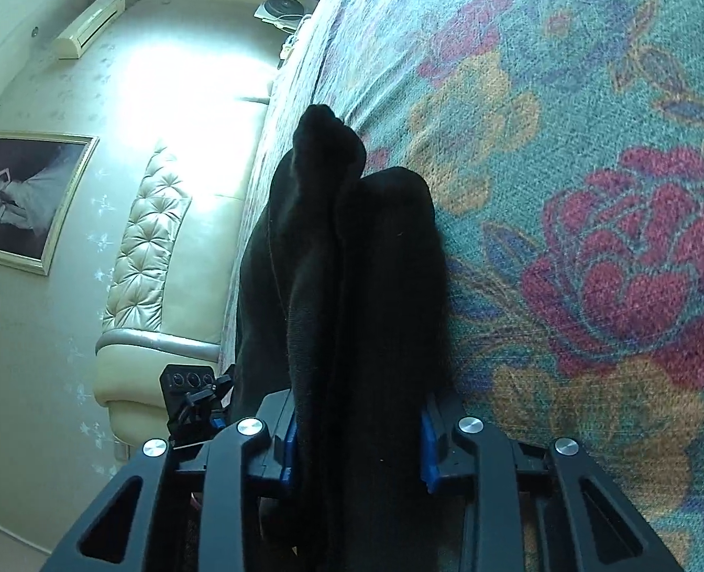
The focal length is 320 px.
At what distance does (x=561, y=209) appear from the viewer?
0.074m

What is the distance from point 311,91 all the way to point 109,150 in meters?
1.776

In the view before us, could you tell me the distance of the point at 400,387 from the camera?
0.093 m

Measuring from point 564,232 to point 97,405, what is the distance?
173.8 cm

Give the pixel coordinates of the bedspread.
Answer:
[597,208]

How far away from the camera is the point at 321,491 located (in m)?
0.089

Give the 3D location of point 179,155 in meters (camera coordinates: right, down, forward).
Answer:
(-0.851, -0.637, 1.332)

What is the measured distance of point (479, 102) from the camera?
10.9cm

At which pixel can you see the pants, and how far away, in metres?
(362, 286), 0.102 metres

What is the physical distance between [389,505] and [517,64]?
0.530ft

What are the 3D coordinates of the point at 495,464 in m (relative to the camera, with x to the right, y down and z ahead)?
(0.032, 0.040, 0.059)

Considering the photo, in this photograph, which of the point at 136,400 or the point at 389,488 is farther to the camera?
the point at 136,400

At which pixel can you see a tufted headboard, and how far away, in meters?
[146,254], 1.191 meters

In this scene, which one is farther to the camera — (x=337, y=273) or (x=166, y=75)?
(x=166, y=75)

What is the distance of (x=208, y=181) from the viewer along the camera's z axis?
4.298 ft

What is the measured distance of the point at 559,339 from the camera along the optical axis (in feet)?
0.229

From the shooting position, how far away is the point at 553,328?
0.238 ft

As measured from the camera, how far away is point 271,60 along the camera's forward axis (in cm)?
177.0

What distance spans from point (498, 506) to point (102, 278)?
1.819 metres

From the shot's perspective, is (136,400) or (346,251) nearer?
(346,251)
